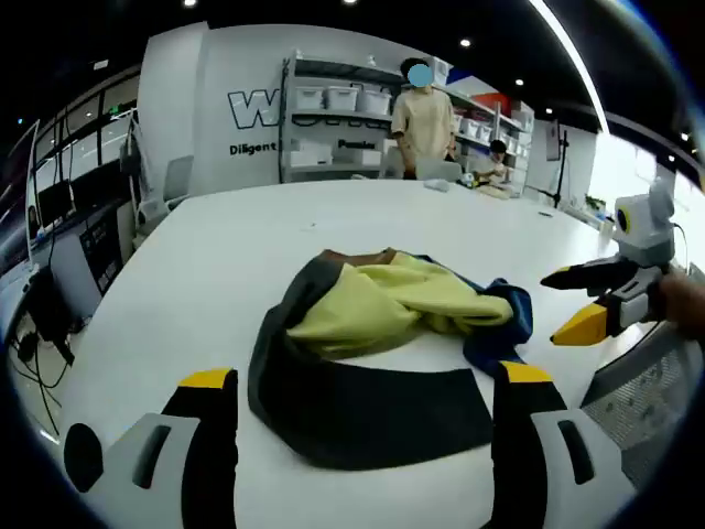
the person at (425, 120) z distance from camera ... 54.6 inches
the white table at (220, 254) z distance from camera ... 15.7 inches
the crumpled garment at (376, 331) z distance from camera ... 9.0 inches
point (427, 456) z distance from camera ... 5.2 inches
